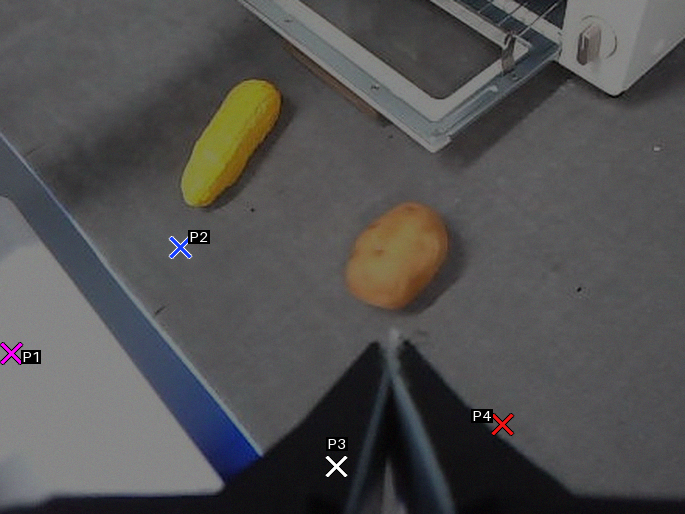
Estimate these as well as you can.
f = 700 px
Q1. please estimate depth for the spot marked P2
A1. 589 millimetres

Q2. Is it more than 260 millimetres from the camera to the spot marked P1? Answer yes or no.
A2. yes

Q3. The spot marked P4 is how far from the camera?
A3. 486 millimetres

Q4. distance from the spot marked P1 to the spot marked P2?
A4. 146 millimetres

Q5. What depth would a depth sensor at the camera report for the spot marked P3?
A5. 86 millimetres

